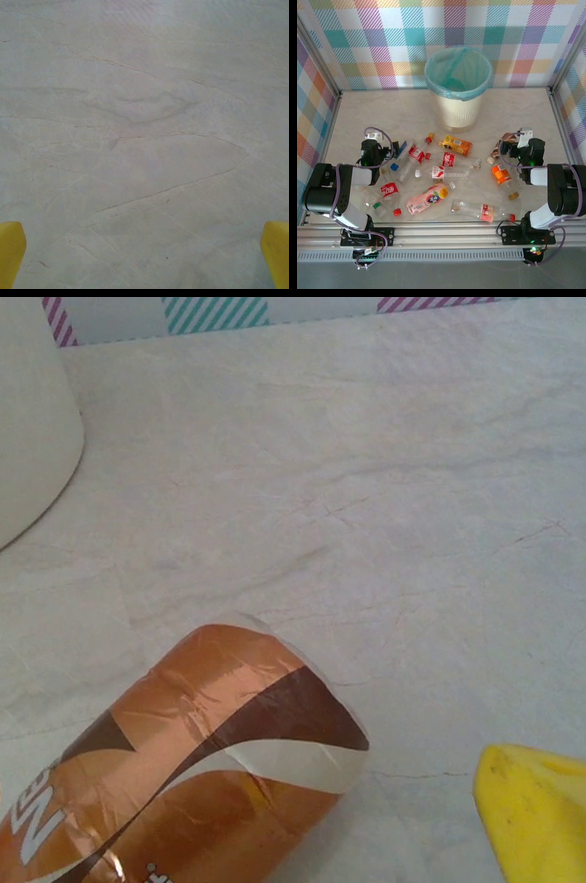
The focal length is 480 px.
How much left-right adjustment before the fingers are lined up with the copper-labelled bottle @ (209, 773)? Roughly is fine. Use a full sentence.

Taken left-right from the claw, the copper-labelled bottle @ (209, 773) is located 5 mm left.

